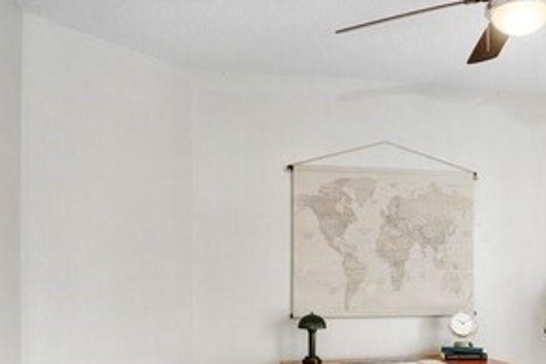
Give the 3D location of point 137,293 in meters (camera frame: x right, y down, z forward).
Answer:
(-0.70, 0.59, 3.03)

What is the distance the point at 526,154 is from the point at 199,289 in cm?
237

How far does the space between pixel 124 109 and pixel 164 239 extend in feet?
2.32

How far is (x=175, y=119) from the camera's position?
135 inches

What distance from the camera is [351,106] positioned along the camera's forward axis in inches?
147

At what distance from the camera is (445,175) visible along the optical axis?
3.76 metres

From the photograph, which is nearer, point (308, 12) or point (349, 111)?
point (308, 12)

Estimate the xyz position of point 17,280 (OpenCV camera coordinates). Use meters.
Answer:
(-1.08, 0.43, 2.51)

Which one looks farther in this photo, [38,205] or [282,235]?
[282,235]

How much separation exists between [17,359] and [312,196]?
186cm

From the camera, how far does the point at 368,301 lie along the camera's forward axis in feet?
11.6

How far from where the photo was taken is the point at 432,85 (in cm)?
382

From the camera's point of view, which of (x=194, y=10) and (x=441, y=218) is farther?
(x=441, y=218)

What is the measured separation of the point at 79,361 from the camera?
8.93 feet

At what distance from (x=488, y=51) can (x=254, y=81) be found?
157cm

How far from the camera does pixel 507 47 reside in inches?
123

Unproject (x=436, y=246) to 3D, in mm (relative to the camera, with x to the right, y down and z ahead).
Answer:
(1056, 422, 3667)

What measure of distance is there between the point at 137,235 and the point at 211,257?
52 centimetres

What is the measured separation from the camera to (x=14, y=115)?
2.57 meters

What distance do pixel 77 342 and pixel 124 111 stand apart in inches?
46.9

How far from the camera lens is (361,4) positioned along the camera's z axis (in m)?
2.66
